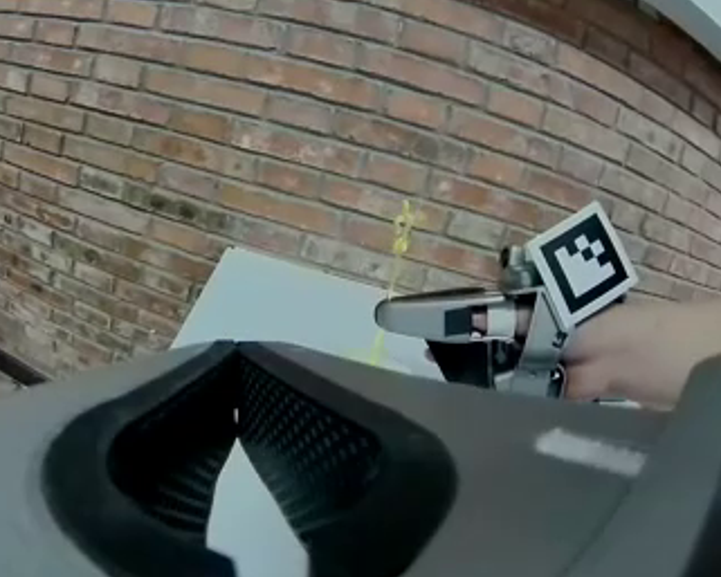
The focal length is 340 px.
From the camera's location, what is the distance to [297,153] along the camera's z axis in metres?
0.547

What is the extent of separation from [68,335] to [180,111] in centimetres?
68.0

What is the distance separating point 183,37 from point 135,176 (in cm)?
28.4

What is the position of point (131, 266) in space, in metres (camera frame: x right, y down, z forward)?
(-0.468, -0.023, 0.608)

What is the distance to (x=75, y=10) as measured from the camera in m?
0.328

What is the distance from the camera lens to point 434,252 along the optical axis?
67.7cm

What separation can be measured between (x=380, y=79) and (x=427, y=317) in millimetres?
419

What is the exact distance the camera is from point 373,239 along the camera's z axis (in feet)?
2.118

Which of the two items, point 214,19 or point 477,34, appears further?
point 477,34

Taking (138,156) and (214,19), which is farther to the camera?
(138,156)

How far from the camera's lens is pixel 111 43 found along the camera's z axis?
1.254ft

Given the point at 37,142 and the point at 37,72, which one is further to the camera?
the point at 37,142

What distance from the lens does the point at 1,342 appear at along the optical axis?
695 millimetres

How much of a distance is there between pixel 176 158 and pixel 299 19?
1.098ft

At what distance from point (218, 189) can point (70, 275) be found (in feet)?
1.451

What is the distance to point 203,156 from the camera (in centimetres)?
52.0

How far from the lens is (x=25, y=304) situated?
0.634 metres

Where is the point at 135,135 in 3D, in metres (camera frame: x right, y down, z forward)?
(-0.398, -0.267, 0.478)

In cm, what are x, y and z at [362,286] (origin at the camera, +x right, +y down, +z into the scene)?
(0.5, -0.4, 68.1)

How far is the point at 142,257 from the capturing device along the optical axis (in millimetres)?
601

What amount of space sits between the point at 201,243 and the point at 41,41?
55.4 cm
